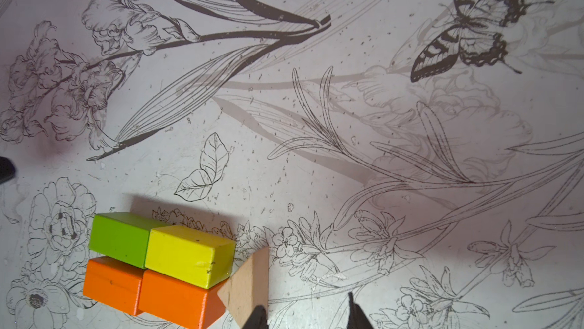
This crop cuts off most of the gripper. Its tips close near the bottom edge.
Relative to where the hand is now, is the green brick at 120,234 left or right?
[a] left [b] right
[a] left

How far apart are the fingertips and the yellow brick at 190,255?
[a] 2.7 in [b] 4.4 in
[b] 4.4 in

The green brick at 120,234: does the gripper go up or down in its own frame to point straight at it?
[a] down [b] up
[a] down

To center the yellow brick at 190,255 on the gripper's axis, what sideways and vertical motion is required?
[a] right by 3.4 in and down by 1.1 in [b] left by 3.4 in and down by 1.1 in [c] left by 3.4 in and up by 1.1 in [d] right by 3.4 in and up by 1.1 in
[b] left by 3.4 in and down by 1.1 in

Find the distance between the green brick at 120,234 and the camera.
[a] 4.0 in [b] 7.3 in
[b] 7.3 in

